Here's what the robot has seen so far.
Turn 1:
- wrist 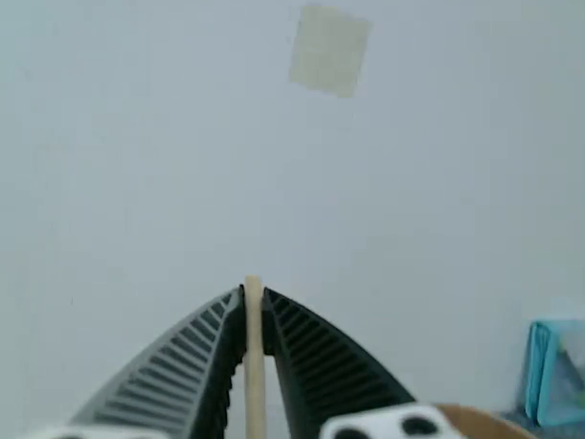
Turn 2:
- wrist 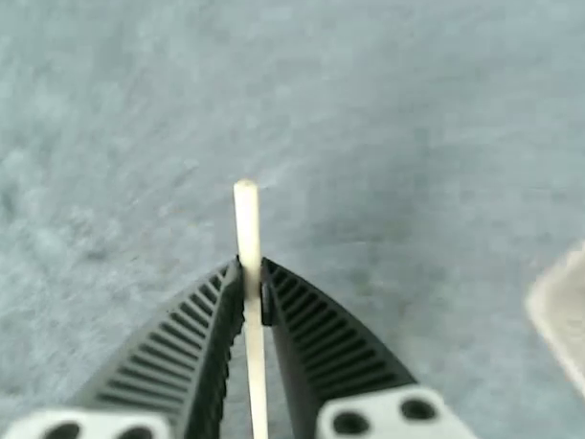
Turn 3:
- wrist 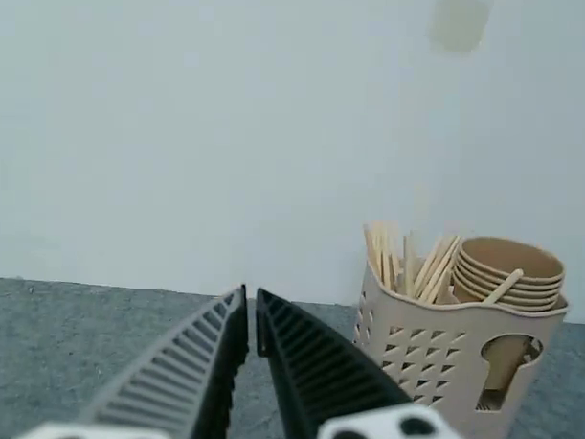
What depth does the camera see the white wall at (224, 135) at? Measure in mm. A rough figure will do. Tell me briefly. The white wall at (224, 135) sits 495mm from the camera.
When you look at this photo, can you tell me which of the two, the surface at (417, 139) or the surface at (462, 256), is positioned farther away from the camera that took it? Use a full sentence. Measured from the camera, the farther of the surface at (417, 139) and the surface at (462, 256) is the surface at (417, 139).
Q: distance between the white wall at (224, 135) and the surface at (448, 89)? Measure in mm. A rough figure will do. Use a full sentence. The distance from the white wall at (224, 135) to the surface at (448, 89) is 257mm.
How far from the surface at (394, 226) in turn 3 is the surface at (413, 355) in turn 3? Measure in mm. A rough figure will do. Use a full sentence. distance from the surface at (413, 355) in turn 3 to the surface at (394, 226) in turn 3 is roughly 245mm
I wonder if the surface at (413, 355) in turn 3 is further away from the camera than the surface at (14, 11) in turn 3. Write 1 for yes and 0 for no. 0
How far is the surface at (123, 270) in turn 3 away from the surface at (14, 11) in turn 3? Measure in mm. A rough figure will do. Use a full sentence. The distance from the surface at (123, 270) in turn 3 to the surface at (14, 11) in turn 3 is 307mm.
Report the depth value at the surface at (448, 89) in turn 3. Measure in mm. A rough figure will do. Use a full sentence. Along the camera's viewing axis, the surface at (448, 89) in turn 3 is 486mm out.
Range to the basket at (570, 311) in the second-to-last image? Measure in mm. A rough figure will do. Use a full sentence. The camera sees the basket at (570, 311) in the second-to-last image at a depth of 278mm.
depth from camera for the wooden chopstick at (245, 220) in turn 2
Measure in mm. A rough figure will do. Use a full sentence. Along the camera's viewing axis, the wooden chopstick at (245, 220) in turn 2 is 115mm out.
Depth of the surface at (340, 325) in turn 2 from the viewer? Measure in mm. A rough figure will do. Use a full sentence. From the lens, the surface at (340, 325) in turn 2 is about 98mm away.
